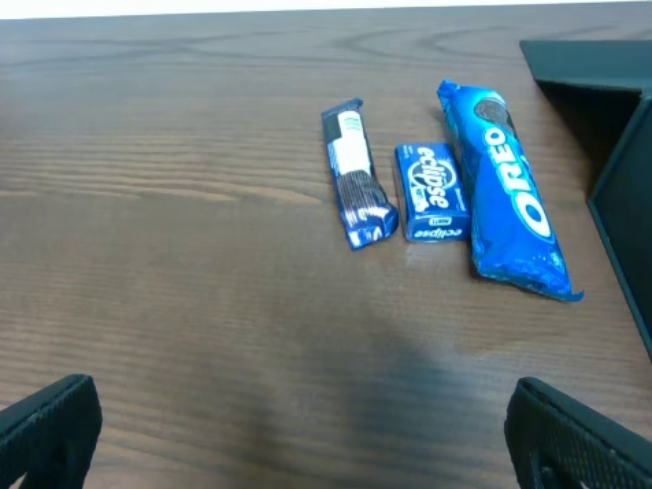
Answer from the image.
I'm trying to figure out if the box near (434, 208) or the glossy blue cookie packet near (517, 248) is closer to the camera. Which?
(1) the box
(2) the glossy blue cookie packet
(2)
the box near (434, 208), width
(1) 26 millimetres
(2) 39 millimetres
(2)
